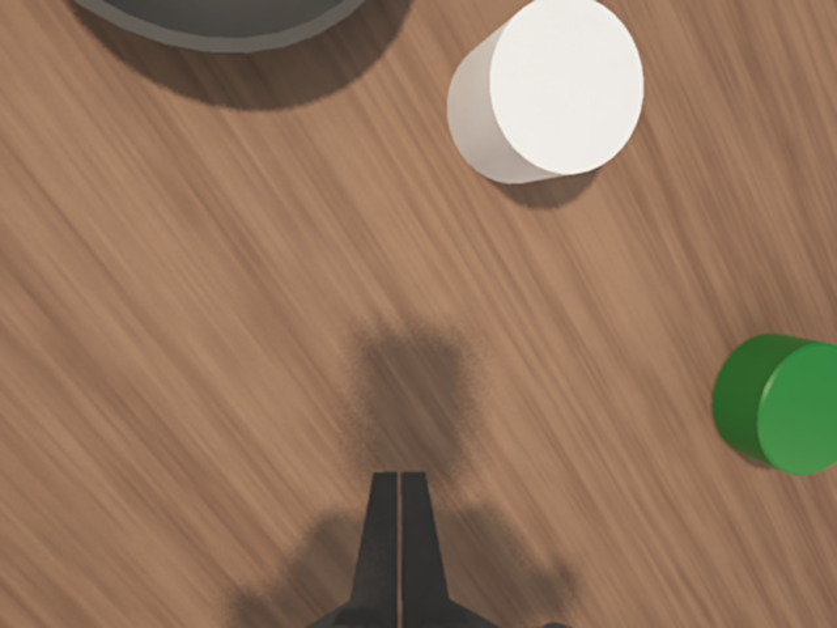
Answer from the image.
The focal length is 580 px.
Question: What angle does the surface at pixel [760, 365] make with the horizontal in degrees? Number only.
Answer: 90

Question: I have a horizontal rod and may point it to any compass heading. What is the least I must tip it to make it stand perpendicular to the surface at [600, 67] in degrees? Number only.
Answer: 90

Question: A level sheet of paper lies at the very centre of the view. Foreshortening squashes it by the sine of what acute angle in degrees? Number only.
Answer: 72

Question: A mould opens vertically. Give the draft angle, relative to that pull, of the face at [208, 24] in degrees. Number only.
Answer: 42

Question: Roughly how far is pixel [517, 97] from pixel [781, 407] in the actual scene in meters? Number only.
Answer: 0.14

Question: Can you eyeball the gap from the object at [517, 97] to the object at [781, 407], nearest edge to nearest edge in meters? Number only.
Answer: 0.10

